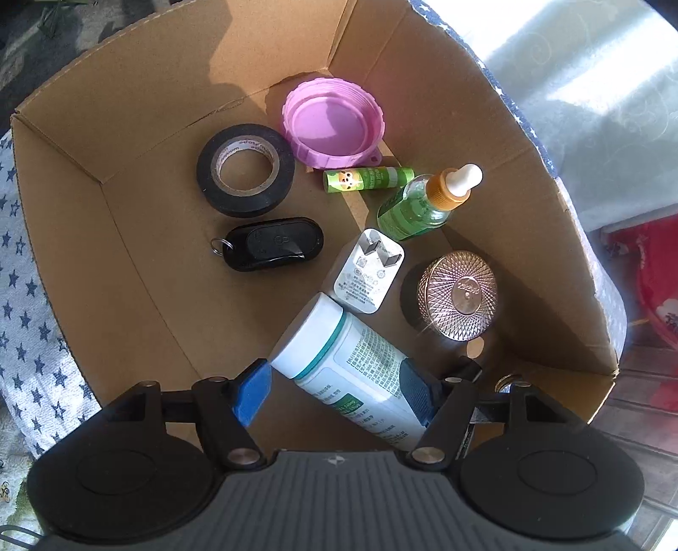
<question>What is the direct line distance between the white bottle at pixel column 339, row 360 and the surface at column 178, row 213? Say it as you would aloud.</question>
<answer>fifteen centimetres</answer>
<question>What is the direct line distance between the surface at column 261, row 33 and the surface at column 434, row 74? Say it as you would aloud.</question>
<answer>eleven centimetres</answer>
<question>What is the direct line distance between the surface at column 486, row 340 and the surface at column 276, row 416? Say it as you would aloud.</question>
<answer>seventeen centimetres</answer>
